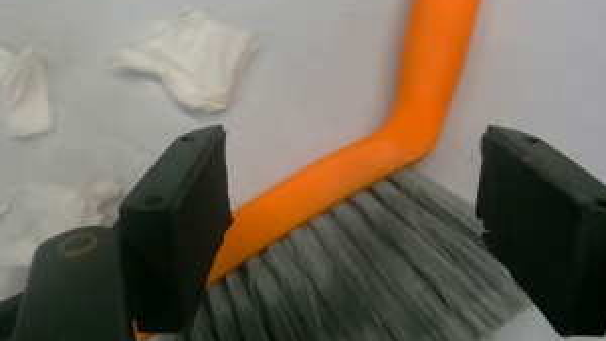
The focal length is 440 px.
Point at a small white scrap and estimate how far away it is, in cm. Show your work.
Position in the image: (194, 53)
Endpoints: (167, 87), (205, 15)
Size in pixels = √((205 − 167)² + (87 − 15)²) = 81 px
Real size ≈ 3.3 cm
Depth = focal length × real size / size in pixels = 440 × 3.3 / 81 = 17.9 cm
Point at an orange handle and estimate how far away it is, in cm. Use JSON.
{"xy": [398, 144], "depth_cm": 14.7}
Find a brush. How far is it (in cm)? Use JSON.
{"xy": [360, 287], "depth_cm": 14.0}
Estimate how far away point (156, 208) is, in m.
0.07
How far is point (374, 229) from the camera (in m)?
0.14
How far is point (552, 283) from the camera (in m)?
0.07
